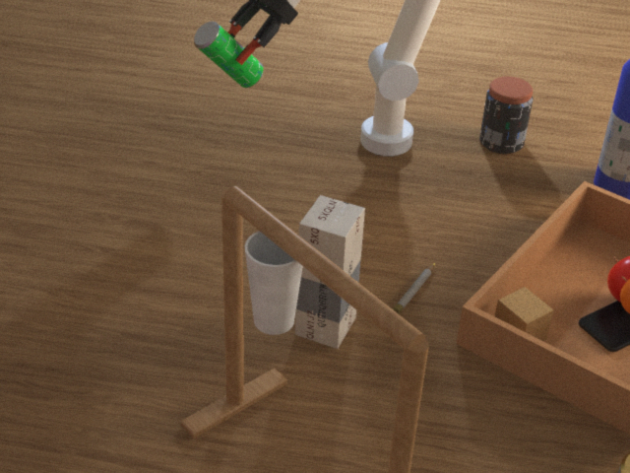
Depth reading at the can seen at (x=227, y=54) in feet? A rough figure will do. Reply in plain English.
6 ft, roughly.
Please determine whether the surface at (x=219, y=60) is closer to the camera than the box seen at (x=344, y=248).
Nope.
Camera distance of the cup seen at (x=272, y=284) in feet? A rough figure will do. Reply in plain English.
Estimated at 4 ft.
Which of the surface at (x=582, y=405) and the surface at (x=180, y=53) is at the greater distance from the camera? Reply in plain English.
The surface at (x=180, y=53) is deeper.
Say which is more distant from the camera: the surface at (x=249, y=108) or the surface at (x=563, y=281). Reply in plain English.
the surface at (x=249, y=108)
